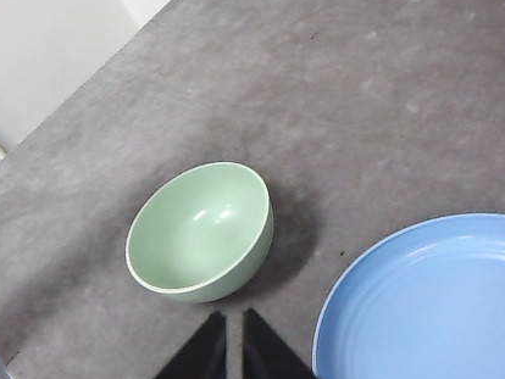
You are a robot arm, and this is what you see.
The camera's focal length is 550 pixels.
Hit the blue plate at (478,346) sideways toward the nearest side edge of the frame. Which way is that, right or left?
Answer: right
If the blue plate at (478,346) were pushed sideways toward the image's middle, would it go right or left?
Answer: left
